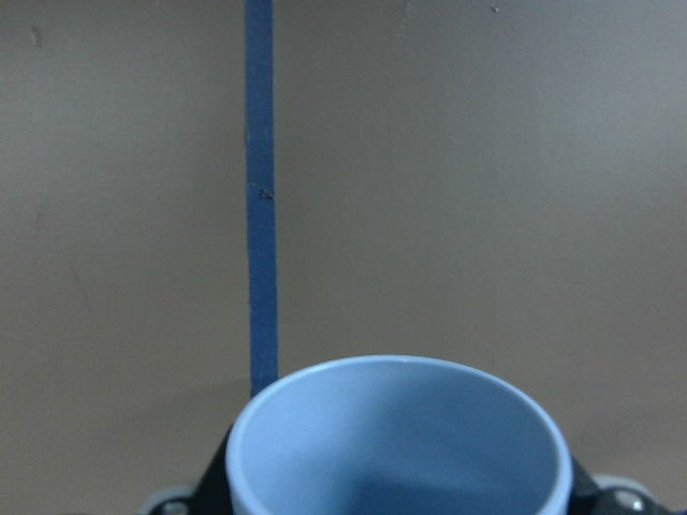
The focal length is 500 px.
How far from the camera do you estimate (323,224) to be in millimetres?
186

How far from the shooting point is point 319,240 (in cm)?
18.5

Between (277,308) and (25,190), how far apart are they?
0.093m

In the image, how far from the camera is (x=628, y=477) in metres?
0.214

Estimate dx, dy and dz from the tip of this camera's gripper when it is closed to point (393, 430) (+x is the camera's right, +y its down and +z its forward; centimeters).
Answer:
(0.2, -0.9, -1.8)

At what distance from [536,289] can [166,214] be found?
0.146m

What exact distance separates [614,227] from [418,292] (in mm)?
91

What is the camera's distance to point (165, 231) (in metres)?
0.175

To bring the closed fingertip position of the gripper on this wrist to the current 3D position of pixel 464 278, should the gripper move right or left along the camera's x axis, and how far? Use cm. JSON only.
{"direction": "right", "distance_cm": 3.5}

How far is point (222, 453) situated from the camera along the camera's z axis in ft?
0.410

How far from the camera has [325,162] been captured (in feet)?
0.608

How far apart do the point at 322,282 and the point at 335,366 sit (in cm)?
4.6

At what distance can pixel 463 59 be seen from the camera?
0.195 m

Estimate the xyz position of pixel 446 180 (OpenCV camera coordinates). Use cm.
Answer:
(3.9, -3.1, 19.5)

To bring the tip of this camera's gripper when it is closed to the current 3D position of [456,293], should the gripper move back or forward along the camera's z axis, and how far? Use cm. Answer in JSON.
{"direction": "forward", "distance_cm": 3.6}

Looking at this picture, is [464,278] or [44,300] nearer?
[44,300]

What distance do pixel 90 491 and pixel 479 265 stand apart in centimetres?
16.4

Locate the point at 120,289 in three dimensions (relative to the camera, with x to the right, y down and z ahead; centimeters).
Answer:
(-7.8, 1.0, 17.2)

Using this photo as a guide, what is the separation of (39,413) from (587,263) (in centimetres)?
21.5

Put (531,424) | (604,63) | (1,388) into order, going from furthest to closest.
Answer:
(604,63)
(1,388)
(531,424)

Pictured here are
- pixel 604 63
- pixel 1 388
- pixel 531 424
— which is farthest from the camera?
pixel 604 63

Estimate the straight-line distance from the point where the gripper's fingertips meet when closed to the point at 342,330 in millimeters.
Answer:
43

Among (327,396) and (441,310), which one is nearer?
(327,396)

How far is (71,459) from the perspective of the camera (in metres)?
0.170

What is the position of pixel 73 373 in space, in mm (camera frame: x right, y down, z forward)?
(-93, 39, 170)

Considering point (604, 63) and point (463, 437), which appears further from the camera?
point (604, 63)

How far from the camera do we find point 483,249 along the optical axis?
0.651ft
